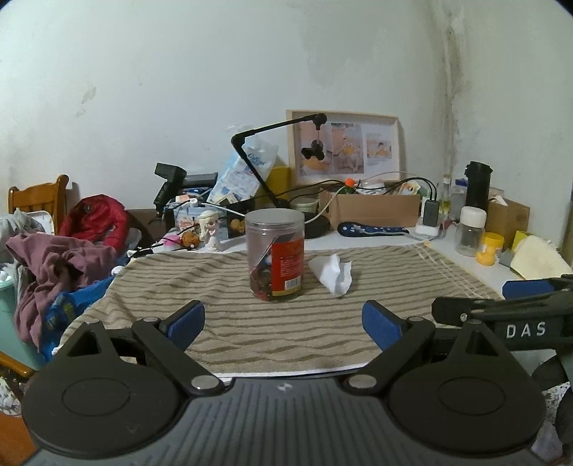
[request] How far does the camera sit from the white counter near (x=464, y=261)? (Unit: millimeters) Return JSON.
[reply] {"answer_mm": 494}
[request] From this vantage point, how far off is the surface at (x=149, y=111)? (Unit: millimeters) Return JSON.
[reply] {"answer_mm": 706}
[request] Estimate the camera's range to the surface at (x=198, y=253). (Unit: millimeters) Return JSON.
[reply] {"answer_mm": 525}
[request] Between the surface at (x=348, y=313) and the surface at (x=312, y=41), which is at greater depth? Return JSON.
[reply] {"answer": "surface at (x=312, y=41)"}
